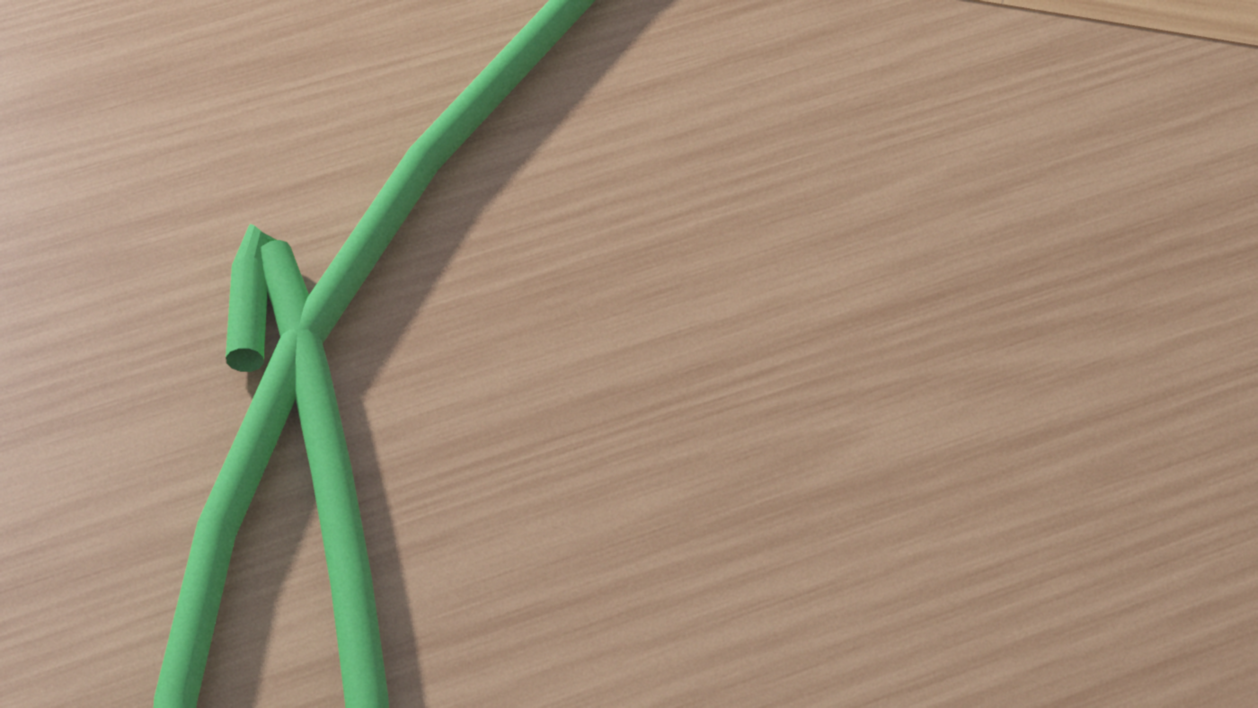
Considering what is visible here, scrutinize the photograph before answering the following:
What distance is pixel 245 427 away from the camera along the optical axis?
12.35 inches

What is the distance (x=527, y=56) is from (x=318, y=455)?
87 millimetres

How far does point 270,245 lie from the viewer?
336 mm

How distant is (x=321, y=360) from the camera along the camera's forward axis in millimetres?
322

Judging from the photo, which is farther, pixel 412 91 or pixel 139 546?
pixel 412 91

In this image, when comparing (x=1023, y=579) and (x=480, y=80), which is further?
(x=480, y=80)

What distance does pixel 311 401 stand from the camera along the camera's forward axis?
316mm

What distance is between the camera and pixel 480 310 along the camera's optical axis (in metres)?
0.334

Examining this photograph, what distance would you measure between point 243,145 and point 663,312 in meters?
0.079

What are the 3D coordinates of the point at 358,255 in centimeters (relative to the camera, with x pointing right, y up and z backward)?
(-4.2, 1.5, -33.4)

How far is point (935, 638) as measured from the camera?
293mm

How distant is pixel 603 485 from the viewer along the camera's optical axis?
0.312 metres

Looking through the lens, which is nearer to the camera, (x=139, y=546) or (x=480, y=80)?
(x=139, y=546)

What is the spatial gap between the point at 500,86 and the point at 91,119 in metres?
0.070

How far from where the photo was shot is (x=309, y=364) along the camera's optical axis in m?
0.320

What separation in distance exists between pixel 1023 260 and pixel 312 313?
0.359 ft

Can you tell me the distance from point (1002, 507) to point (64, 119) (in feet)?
0.558

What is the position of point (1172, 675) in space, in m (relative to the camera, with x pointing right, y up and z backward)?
(0.072, -0.043, -0.288)

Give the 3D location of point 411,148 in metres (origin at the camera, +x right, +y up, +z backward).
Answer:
(-0.035, 0.033, -0.349)

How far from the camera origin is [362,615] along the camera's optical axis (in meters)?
0.292
